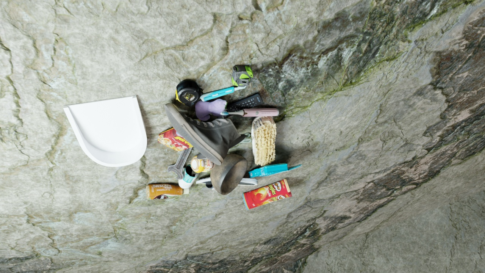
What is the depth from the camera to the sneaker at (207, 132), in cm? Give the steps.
Edge pixels: (164, 105), (227, 153)
Real size across the line of sight ~ 23.4 cm
Apparent size = sqrt((227 - 164)**2 + (153 - 105)**2) = 79 px
Focal length ~ 350 px
Distance = focal length * real size / apparent size = 350 * 23.4 / 79 = 103.7 cm
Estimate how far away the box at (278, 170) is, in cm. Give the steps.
Edge pixels: (249, 176), (301, 164)
Real size across the line of sight ~ 21.4 cm
Apparent size = sqrt((301 - 249)**2 + (176 - 164)**2) = 53 px
Distance = focal length * real size / apparent size = 350 * 21.4 / 53 = 141.3 cm
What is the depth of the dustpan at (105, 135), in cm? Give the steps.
Edge pixels: (76, 137), (144, 126)
Real size across the line of sight ~ 20.8 cm
Apparent size = sqrt((144 - 76)**2 + (137 - 126)**2) = 69 px
Distance = focal length * real size / apparent size = 350 * 20.8 / 69 = 105.5 cm
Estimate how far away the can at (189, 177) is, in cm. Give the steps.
Edge pixels: (191, 168), (180, 187)
Real size across the line of sight ~ 8.3 cm
Apparent size = sqrt((191 - 180)**2 + (187 - 168)**2) = 22 px
Distance = focal length * real size / apparent size = 350 * 8.3 / 22 = 132.0 cm
